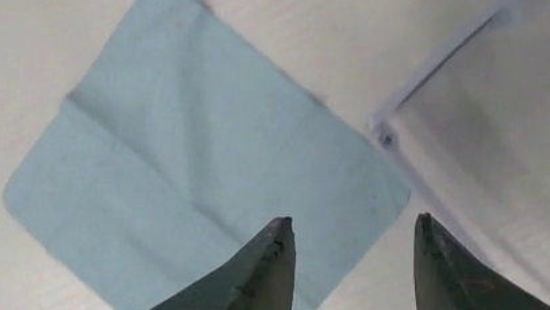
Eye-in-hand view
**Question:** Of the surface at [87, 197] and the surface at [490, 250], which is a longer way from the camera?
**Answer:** The surface at [87, 197]

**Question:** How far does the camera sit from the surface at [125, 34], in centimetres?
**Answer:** 25.1 cm

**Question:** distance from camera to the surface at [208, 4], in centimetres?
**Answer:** 23.8 cm

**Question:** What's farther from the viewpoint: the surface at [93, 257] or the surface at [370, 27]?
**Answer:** The surface at [93, 257]

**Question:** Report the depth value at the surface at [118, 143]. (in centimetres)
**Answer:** 26.0 cm

